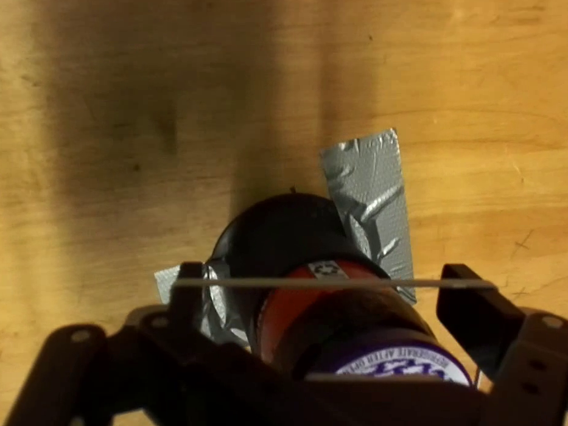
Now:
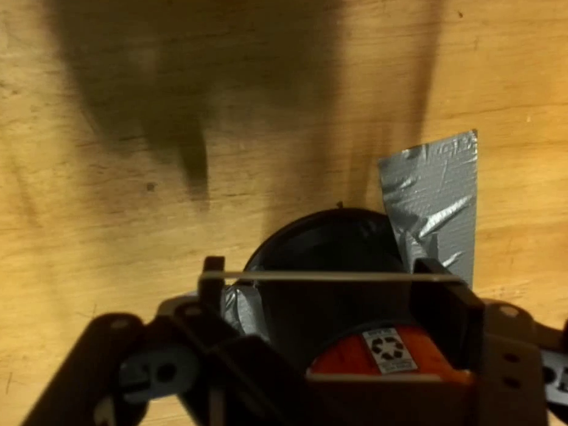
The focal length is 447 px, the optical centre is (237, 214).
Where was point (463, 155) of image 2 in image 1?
[388, 149]
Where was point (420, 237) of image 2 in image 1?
[362, 221]
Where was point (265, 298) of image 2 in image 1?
[233, 273]
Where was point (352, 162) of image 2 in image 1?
[300, 152]
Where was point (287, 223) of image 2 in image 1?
[250, 204]
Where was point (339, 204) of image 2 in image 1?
[292, 189]
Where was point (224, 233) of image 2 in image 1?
[197, 213]
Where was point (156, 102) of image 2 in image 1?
[143, 96]
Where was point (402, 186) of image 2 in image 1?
[342, 175]
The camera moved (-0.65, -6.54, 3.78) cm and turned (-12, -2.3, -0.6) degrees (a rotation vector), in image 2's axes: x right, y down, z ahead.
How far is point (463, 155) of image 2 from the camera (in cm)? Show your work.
In image 1: (388, 149)
Lens distortion: small
Corrected for the turn = (388, 149) rotated by (12, 2.3, 0.6) degrees = (419, 49)
Parallax in y = 49 - 155 = -106 px
Pixels from centre = 49 - 214 = -165 px
Depth = (focal length * move down - pixels from centre * move ahead) / parallax = (447 * (-6.54) - (-165) * 3.78) / (-106) = (-2923.38 - (-623.7)) / (-106) = -2299.68 / (-106) = 21.7 cm
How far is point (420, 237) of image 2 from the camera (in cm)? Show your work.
In image 1: (362, 221)
Lens distortion: small
Corrected for the turn = (362, 221) rotated by (12, 2.3, 0.6) degrees = (385, 127)
Parallax in y = 127 - 237 = -110 px
Pixels from centre = 127 - 214 = -87 px
Depth = (focal length * move down - pixels from centre * move ahead) / parallax = (447 * (-6.54) - (-87) * 3.78) / (-110) = (-2923.38 - (-328.86)) / (-110) = -2594.52 / (-110) = 23.6 cm
